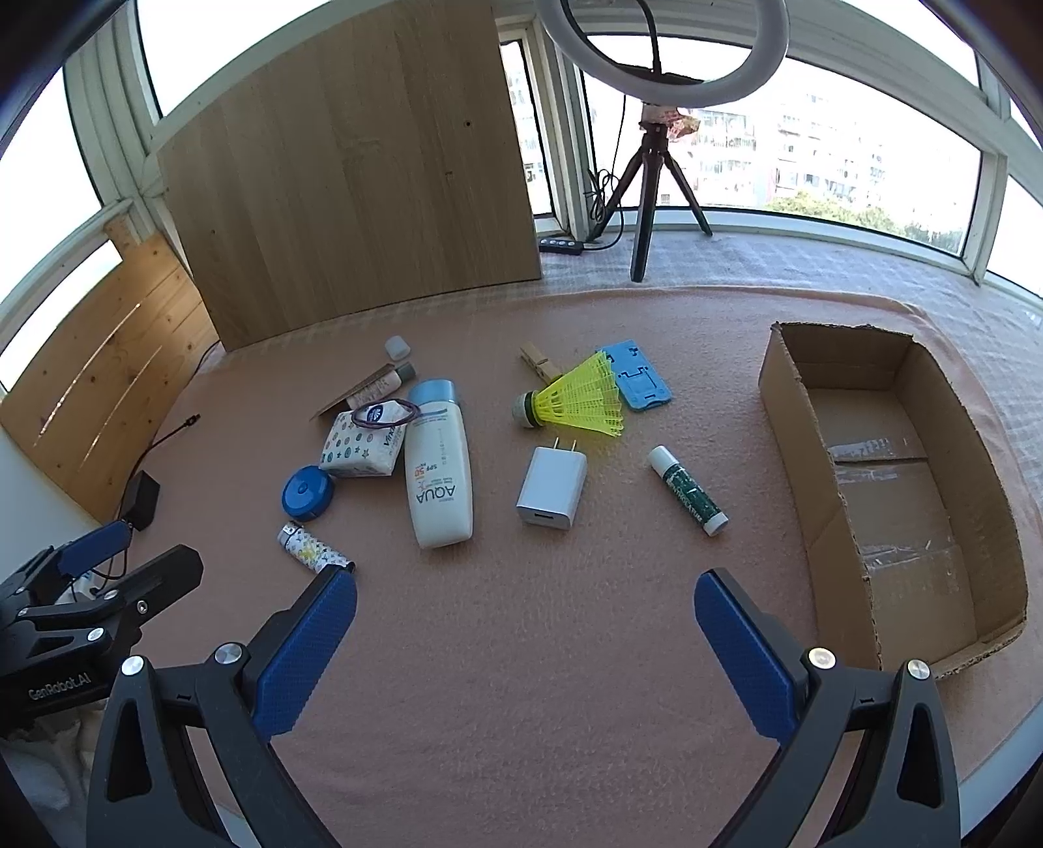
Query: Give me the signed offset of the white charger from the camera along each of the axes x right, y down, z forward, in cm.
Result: (1.8, 2.1, 24.6)
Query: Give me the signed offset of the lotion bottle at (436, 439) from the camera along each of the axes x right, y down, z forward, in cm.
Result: (-6.2, -0.9, 28.1)
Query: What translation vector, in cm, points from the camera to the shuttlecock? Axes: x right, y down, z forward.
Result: (3.8, -3.5, 26.1)
